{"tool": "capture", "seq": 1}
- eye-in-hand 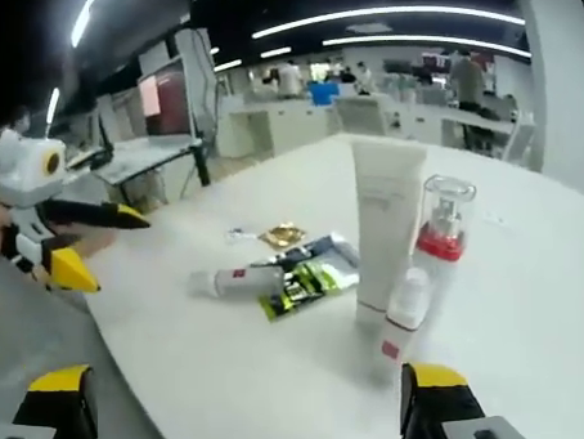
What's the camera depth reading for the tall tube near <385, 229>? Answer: around 21.7 cm
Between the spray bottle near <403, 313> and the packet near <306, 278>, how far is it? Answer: around 18.9 cm
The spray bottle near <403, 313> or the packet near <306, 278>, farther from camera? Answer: the packet
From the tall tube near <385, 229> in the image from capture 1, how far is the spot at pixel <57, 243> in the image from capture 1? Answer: around 27.5 cm
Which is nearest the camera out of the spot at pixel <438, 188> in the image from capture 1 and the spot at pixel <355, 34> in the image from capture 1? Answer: the spot at pixel <438, 188> in the image from capture 1
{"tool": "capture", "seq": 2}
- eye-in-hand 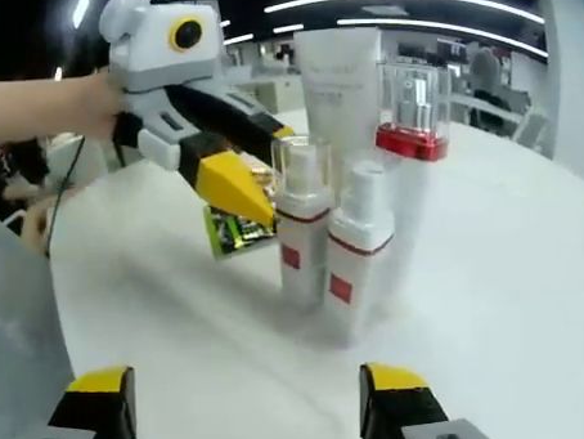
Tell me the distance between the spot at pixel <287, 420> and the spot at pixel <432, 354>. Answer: around 10.8 cm
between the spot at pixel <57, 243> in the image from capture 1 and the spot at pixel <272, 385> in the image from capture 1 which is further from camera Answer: the spot at pixel <272, 385> in the image from capture 1
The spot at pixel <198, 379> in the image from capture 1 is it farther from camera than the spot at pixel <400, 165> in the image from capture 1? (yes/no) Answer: yes
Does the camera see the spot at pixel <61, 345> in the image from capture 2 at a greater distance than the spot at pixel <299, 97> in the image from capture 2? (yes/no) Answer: no
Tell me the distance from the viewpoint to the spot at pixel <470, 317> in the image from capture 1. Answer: around 25.9 cm
